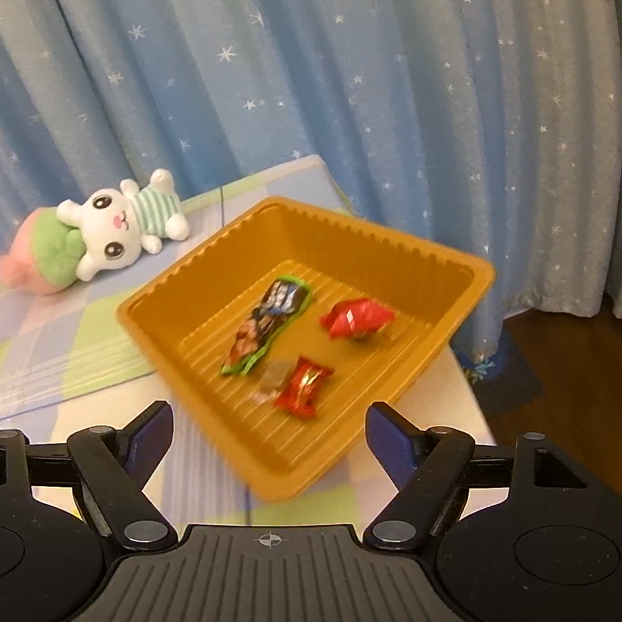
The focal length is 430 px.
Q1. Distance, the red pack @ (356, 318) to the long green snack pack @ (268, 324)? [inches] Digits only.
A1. 4

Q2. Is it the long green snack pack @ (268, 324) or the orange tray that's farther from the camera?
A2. long green snack pack

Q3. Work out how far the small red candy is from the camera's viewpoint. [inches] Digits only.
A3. 12

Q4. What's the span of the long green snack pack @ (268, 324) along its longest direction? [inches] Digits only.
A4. 4

